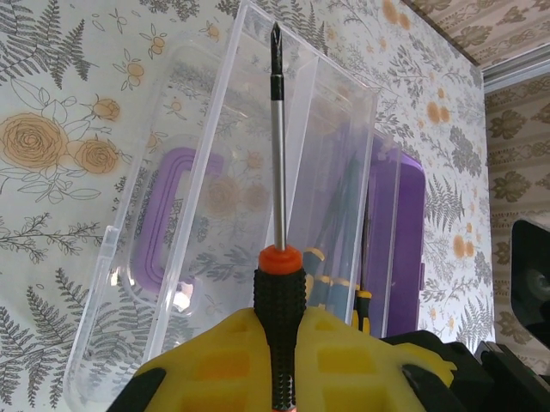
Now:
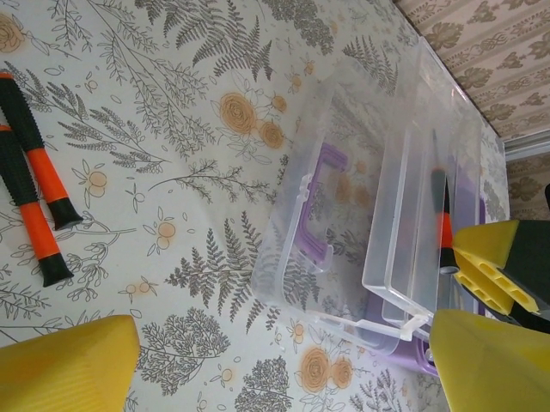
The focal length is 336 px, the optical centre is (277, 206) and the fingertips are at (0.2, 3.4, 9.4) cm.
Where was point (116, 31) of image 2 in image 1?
out of view
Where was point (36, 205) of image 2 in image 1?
out of view
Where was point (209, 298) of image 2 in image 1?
[11, 392]
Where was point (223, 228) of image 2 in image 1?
[25, 300]
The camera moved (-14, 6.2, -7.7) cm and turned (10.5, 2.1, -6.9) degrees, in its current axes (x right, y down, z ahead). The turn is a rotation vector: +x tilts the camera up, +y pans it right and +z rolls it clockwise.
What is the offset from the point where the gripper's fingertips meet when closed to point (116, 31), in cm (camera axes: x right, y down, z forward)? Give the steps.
Match in image 1: out of view, so can't triangulate
Depth by eye ~ 24.8 cm
Right of the camera ~ -12.1 cm
Down from the camera ~ -13.1 cm
Offset = (right, down, depth) - fingertips = (-12.1, -13.1, 24.8) - (0.2, 3.4, 9.4) = (-12.3, -16.5, 15.4) cm
If I closed now, would that point be between the fingertips? no
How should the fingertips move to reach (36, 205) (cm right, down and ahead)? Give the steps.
Match in image 1: out of view, so can't triangulate
Depth by eye ~ 19.0 cm
Right of the camera ~ -13.8 cm
Down from the camera ~ -0.1 cm
Offset = (right, down, depth) - fingertips = (-13.8, -0.1, 19.0) - (0.2, 3.4, 9.4) = (-14.0, -3.5, 9.6) cm
If I closed now, would that point be between the fingertips? no
